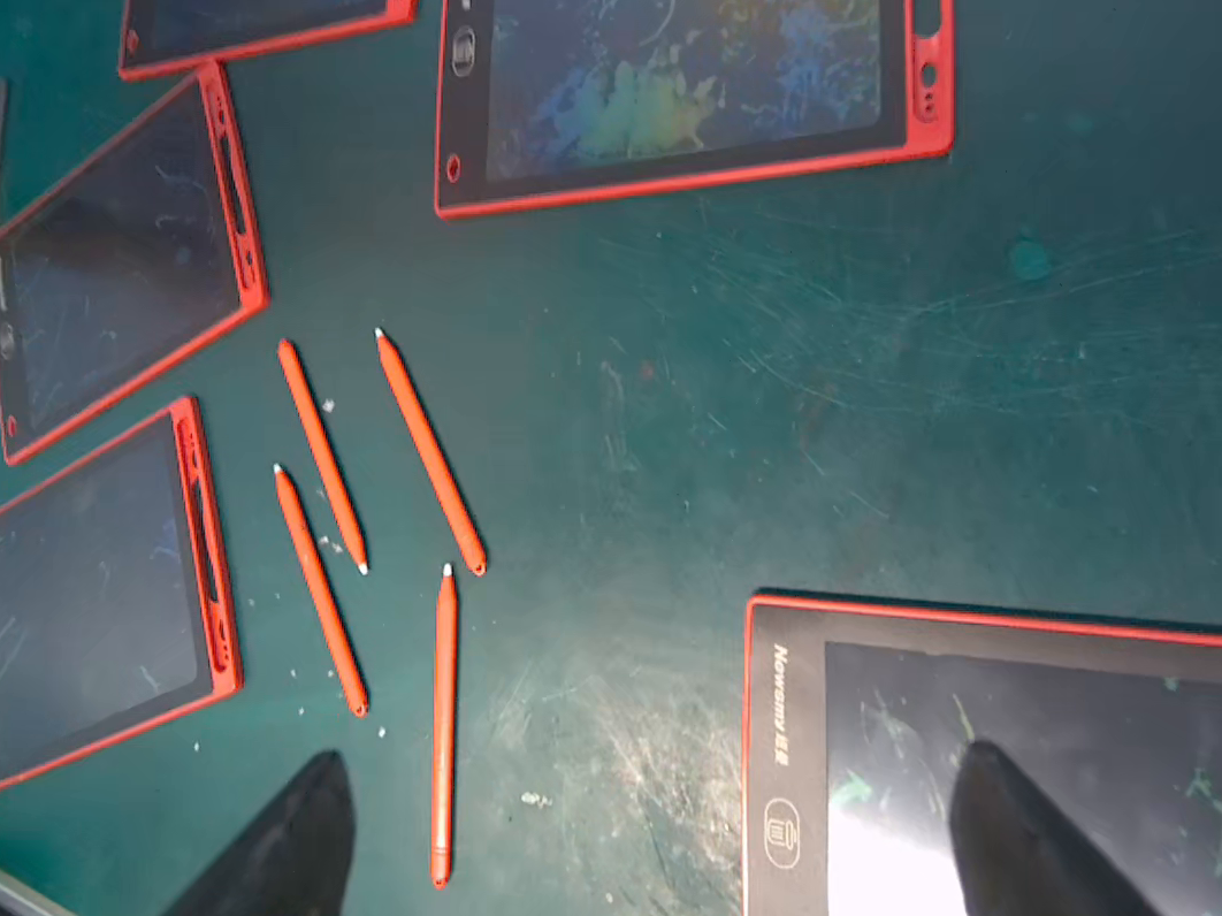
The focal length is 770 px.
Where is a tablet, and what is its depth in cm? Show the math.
Location: (92, 616)
Edges: (36, 487), (133, 735)
Apparent size = √((133 - 36)² + (735 - 487)²) = 266 px
Actual size ≈ 15.3 cm
Distance = focal length · actual size / apparent size = 770 · 15.3 / 266 = 44.3 cm
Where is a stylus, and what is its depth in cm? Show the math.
Location: (284, 486)
Edges: (277, 464), (362, 715)
Apparent size = √((362 - 277)² + (715 - 464)²) = 265 px
Actual size ≈ 11.9 cm
Distance = focal length · actual size / apparent size = 770 · 11.9 / 265 = 34.6 cm
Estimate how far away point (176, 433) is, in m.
0.41
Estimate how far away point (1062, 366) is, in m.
0.25
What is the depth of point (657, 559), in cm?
29.8
